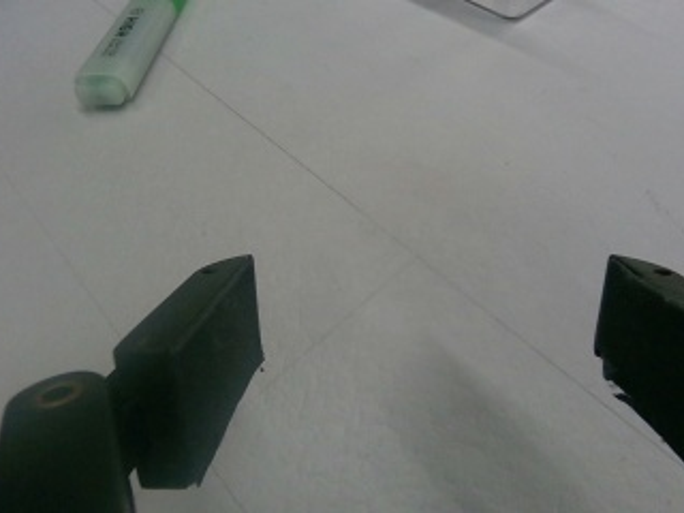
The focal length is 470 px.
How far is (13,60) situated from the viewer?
263 mm

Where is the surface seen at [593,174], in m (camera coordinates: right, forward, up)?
(0.105, 0.185, 0.035)

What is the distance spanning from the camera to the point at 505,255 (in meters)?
0.17

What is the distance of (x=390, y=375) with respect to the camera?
14.7 cm

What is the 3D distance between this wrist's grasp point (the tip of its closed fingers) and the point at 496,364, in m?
0.05

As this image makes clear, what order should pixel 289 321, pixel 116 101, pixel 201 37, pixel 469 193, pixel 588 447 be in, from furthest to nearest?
1. pixel 201 37
2. pixel 116 101
3. pixel 469 193
4. pixel 289 321
5. pixel 588 447

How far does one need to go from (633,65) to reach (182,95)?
22.7 cm

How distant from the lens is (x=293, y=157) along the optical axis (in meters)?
0.20

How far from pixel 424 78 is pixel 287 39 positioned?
8.1 cm

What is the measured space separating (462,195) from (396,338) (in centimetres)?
6.8

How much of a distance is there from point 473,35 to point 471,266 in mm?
150

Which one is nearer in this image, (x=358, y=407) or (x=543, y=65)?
(x=358, y=407)

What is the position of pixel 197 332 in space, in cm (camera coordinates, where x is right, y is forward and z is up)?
(-2.2, 7.3, -1.1)

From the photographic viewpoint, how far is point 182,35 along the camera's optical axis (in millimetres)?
264

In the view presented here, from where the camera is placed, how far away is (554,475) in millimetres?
126

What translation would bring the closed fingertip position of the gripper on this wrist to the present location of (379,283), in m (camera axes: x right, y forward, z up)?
(-0.006, 0.055, -0.003)

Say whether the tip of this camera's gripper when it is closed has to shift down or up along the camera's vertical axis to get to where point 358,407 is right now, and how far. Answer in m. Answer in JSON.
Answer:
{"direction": "down", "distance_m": 0.040}

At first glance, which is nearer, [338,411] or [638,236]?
[338,411]

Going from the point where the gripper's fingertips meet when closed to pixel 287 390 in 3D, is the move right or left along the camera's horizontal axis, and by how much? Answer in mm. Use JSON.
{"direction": "left", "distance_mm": 36}

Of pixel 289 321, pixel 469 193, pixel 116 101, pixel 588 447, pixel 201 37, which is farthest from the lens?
pixel 201 37

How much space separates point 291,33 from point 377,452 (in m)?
0.22

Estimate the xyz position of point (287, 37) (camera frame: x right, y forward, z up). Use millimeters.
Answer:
(-29, 257, 120)

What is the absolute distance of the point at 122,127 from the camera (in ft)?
0.73

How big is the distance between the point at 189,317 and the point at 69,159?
17.6 centimetres

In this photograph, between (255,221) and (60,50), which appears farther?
(60,50)

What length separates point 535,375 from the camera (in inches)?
5.59

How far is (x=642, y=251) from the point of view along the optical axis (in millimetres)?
163
